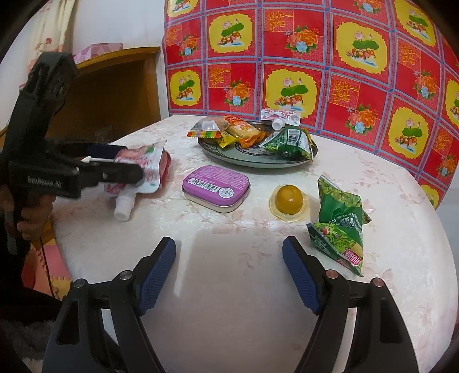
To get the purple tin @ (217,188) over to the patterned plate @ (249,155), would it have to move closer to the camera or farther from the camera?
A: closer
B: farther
B
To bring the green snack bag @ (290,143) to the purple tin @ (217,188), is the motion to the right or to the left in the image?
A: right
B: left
B
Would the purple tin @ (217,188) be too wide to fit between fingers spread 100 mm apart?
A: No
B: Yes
A
